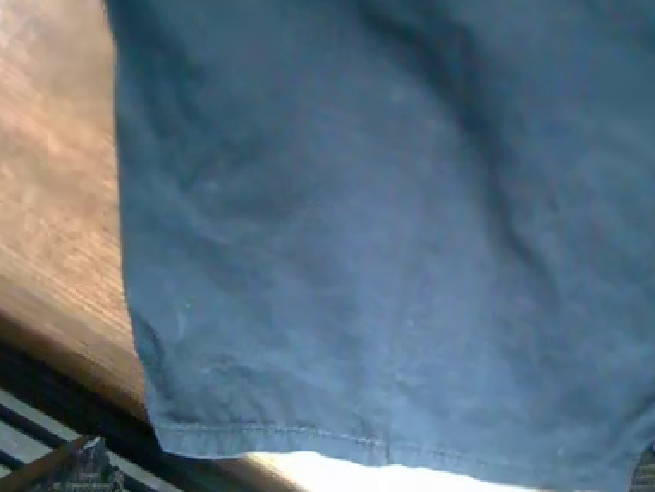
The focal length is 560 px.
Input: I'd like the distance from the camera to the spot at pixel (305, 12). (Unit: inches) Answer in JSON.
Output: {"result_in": 6.3}
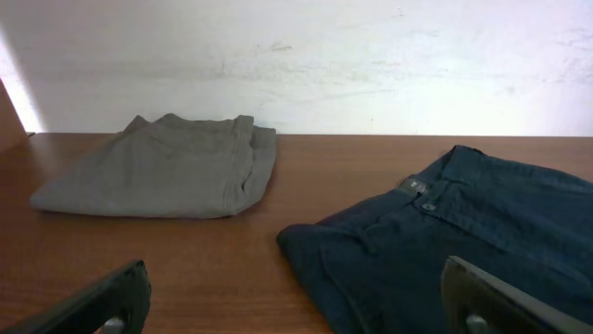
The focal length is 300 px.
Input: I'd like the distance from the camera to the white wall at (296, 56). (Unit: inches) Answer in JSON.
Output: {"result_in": 21.9}
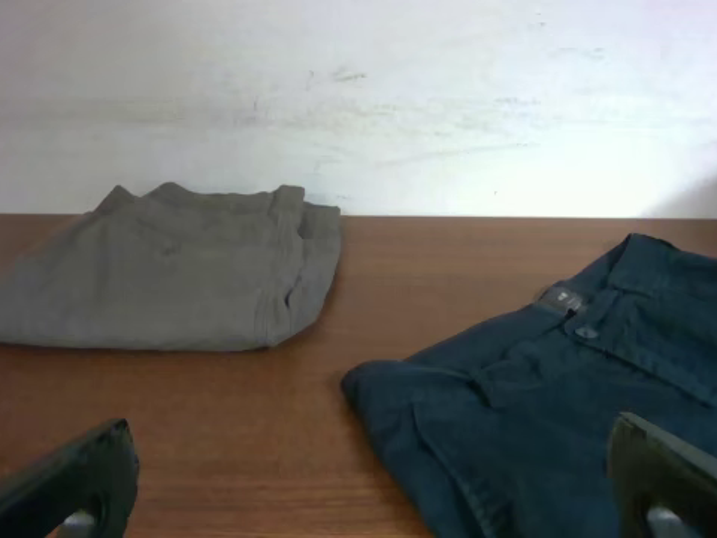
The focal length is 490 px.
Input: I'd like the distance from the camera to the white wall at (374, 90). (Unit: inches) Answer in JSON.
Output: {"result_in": 21.9}
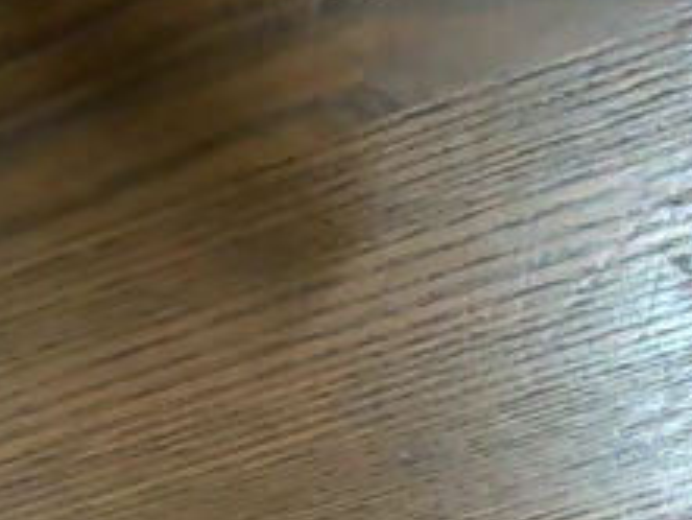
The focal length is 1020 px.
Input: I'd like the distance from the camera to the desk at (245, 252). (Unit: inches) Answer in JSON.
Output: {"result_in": 4.9}
